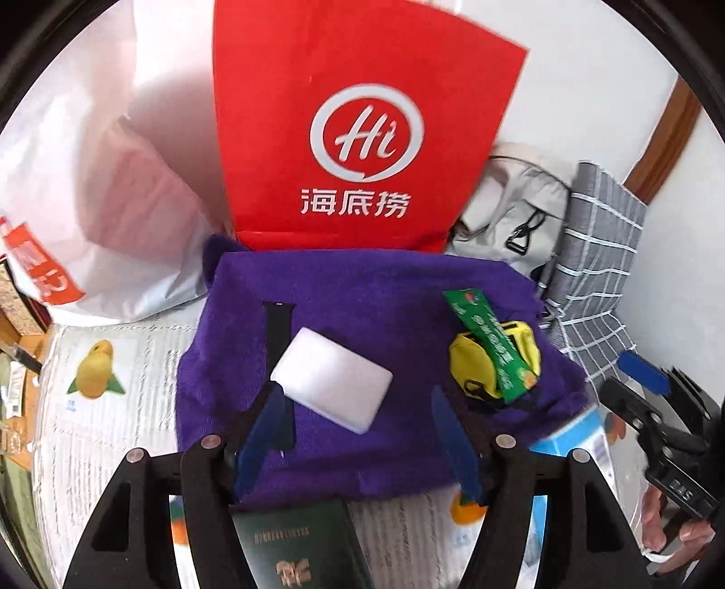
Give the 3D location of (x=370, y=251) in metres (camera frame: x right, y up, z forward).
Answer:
(0.012, 0.063, 0.274)

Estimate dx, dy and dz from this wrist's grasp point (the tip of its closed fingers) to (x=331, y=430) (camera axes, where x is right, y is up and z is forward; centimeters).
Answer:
(-2.0, -5.6, 7.3)

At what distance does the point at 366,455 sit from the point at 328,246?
19.4 cm

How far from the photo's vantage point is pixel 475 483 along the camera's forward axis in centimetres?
6.4

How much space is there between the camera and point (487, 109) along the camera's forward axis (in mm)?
160

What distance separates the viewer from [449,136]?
0.599ft

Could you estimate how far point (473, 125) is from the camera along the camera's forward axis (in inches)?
6.85

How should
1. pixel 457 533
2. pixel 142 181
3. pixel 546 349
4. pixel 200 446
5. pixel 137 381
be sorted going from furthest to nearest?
pixel 546 349, pixel 137 381, pixel 457 533, pixel 142 181, pixel 200 446

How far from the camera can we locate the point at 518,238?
285 mm

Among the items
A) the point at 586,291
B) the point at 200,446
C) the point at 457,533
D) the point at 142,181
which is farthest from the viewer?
the point at 586,291

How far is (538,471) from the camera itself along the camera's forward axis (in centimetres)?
6.1

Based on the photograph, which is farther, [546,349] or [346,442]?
[546,349]

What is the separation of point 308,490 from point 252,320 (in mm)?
151

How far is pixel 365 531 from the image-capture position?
16.4 cm

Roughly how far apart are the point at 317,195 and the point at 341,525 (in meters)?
0.240

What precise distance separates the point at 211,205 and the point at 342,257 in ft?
0.477

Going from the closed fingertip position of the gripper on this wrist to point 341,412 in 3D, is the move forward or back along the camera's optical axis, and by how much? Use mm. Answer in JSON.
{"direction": "forward", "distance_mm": 56}

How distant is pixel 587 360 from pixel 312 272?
0.361 m

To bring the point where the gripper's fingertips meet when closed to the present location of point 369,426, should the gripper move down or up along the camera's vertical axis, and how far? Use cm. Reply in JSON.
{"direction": "down", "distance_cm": 4.6}

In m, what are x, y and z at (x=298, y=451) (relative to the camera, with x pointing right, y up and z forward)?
(-0.045, -0.103, 0.190)

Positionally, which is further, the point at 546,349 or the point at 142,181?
the point at 546,349

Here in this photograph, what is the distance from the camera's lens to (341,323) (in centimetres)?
25.9

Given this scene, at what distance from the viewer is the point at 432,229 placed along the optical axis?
272 millimetres

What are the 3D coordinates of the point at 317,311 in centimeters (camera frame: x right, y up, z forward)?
(-3.8, 0.3, 26.2)

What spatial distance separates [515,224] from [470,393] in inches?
8.09

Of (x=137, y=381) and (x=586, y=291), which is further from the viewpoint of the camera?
(x=586, y=291)

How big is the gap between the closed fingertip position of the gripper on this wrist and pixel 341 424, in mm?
74
